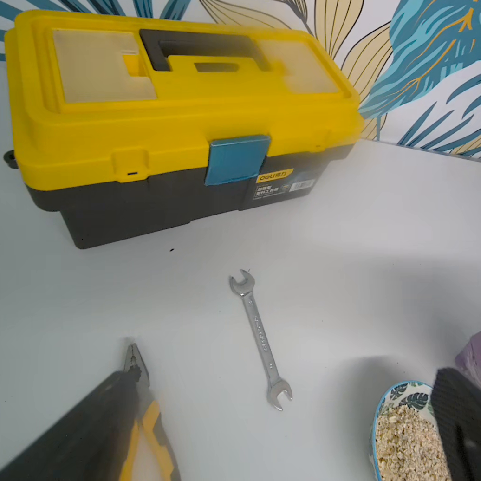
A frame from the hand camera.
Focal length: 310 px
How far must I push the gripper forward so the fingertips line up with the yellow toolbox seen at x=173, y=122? 21 centimetres.
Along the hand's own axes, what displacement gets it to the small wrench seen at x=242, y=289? 5 centimetres left, 17 centimetres down and 24 centimetres forward.
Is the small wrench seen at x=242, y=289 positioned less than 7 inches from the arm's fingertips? No.
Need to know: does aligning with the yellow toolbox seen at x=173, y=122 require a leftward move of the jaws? Yes.
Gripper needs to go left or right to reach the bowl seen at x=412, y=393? Right.
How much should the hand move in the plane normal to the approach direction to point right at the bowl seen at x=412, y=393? 14 centimetres right and 24 centimetres down.
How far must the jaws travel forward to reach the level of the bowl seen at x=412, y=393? 15 centimetres.
